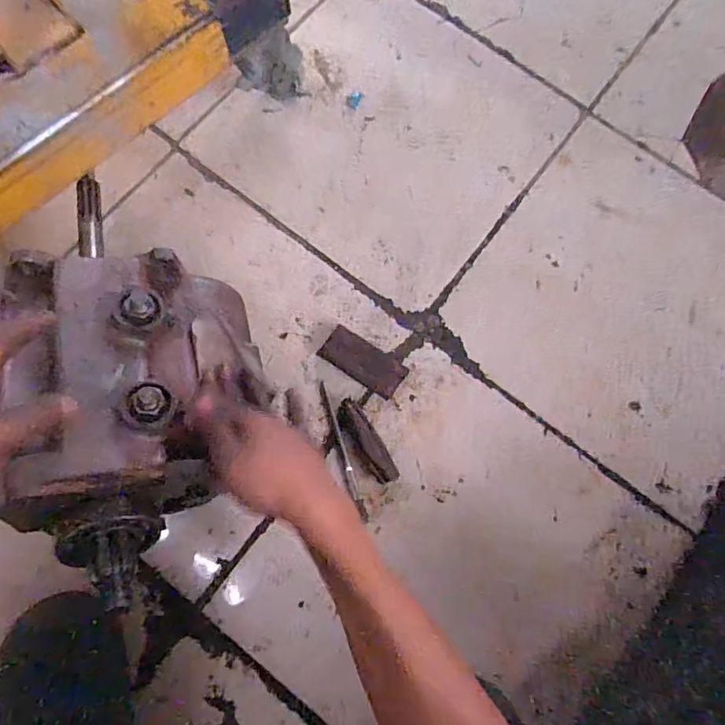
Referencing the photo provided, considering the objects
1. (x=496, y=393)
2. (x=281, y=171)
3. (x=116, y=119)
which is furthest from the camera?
(x=281, y=171)

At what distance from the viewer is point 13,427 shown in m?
0.296

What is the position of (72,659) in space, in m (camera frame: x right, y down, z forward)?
(-0.294, 0.301, 0.517)

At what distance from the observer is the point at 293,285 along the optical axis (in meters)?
0.635

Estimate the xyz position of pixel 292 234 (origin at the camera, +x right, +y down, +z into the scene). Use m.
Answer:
(-0.089, -0.164, 0.653)

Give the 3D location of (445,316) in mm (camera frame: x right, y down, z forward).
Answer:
(103, -57, 634)

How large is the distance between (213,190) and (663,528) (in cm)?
68.0

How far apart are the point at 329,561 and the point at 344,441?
0.794 feet

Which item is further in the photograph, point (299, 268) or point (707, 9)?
point (707, 9)

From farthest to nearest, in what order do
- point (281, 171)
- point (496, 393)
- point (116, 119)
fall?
1. point (281, 171)
2. point (496, 393)
3. point (116, 119)

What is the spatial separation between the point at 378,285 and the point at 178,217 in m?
0.269

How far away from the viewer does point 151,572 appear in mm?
550

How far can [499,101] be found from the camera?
70.9 centimetres

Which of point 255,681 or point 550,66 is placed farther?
point 550,66

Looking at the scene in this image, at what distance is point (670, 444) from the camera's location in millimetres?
596

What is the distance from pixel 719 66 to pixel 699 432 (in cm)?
52.1

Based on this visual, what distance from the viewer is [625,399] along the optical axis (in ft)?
1.994

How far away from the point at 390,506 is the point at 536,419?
20.3cm

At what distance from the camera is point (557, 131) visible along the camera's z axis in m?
0.695

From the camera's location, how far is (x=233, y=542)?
0.563 meters

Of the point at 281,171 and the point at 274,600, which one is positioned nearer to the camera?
the point at 274,600

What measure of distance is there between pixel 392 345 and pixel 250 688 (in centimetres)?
40.4

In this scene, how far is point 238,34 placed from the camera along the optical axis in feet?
1.875
